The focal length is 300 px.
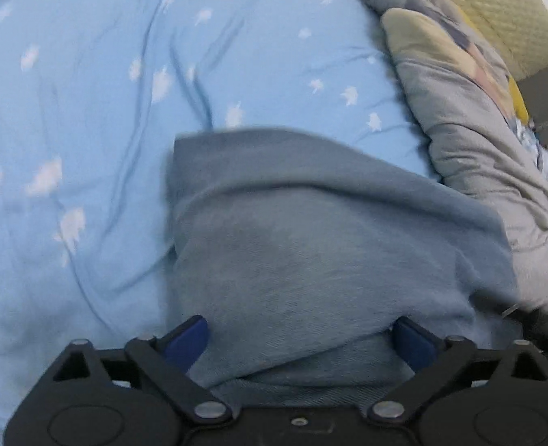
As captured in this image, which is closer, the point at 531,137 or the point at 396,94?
the point at 396,94

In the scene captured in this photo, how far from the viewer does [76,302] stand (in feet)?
0.50

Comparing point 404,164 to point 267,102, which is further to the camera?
point 404,164

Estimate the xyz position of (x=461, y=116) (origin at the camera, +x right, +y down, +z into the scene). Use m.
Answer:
(0.252, -0.154, 0.340)

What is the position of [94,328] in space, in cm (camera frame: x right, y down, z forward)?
(-11.1, 6.1, 15.4)

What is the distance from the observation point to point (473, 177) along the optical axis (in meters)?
0.34

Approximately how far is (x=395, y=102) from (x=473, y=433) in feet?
1.41

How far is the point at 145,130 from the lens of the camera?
0.20 m

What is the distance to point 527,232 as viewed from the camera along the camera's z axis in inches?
12.23

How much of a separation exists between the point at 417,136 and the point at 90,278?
42.0cm

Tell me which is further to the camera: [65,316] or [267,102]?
[267,102]

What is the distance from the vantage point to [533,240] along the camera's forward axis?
308mm

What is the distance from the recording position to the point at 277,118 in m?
0.27

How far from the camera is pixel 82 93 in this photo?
18.6cm

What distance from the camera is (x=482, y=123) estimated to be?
0.33 meters

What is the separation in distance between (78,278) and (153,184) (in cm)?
8.1

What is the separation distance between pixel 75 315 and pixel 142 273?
2.08 inches

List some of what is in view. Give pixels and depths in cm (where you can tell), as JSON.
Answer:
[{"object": "blue sheet", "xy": [80, 133], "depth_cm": 18.0}, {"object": "blue-grey garment", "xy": [312, 246]}]
